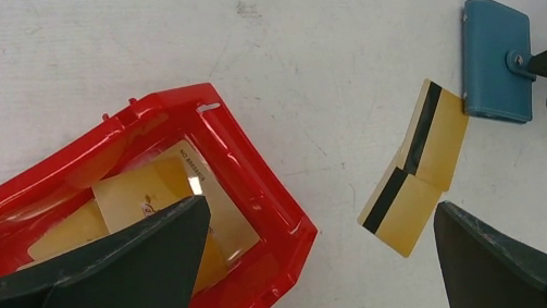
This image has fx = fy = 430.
Measured left/right from the fingertips, the red plastic bin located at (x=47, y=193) sits 13.3cm to the left.
To be level with the red plastic bin, the gripper must still advance 3.3cm.
